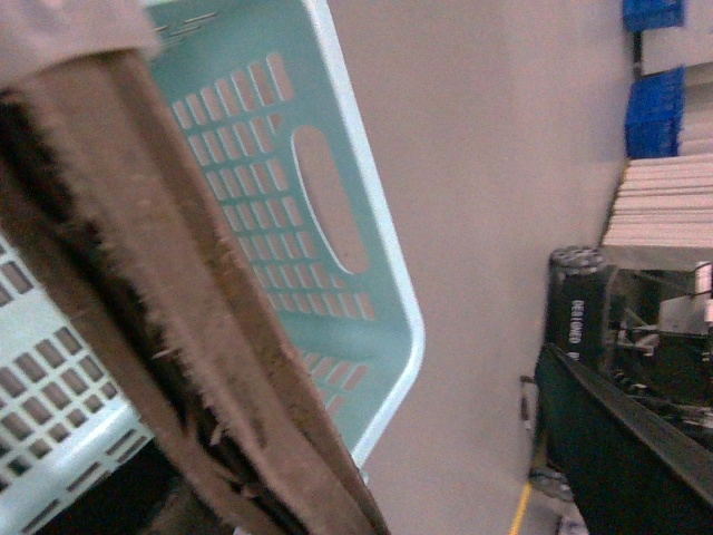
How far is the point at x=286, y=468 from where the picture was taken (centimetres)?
~7.1 cm.
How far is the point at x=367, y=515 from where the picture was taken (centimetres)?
~8.3 cm.
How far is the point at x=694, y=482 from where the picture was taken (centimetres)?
~6.2 cm.
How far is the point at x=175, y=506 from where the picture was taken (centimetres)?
~6.9 cm.
